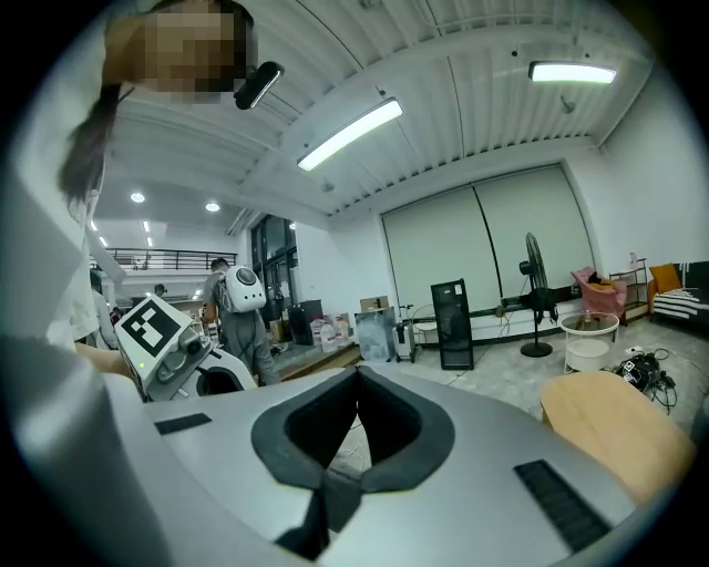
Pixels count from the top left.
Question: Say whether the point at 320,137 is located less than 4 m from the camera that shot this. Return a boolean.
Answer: True

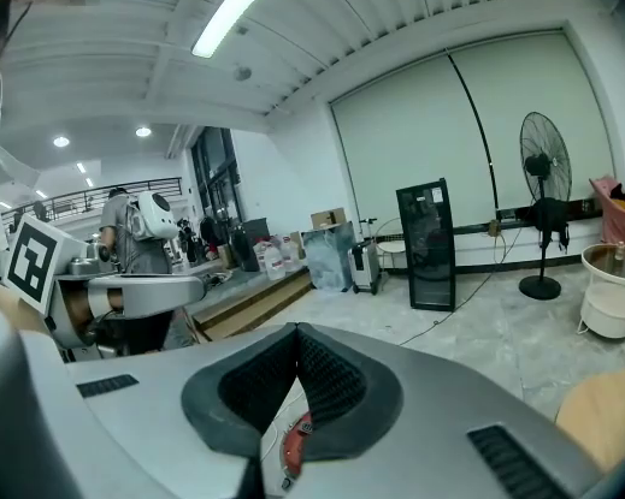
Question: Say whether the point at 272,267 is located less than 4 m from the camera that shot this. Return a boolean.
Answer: True

